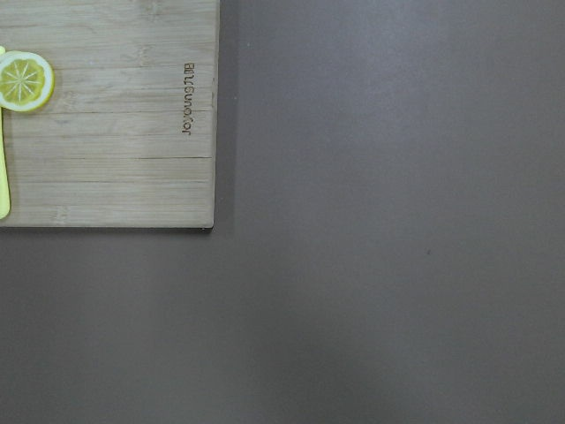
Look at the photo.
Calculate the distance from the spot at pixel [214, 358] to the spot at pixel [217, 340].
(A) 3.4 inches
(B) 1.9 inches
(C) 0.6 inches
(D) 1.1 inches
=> C
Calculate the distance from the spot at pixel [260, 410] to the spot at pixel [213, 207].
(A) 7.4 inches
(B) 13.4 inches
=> A
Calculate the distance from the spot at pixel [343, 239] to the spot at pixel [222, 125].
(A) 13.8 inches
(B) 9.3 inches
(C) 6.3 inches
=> C
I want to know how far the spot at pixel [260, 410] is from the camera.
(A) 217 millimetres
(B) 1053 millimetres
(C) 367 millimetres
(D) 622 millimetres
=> C
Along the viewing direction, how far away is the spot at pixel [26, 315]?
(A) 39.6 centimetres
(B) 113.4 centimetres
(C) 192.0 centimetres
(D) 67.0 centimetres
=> A
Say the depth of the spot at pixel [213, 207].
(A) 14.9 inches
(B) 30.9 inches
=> A
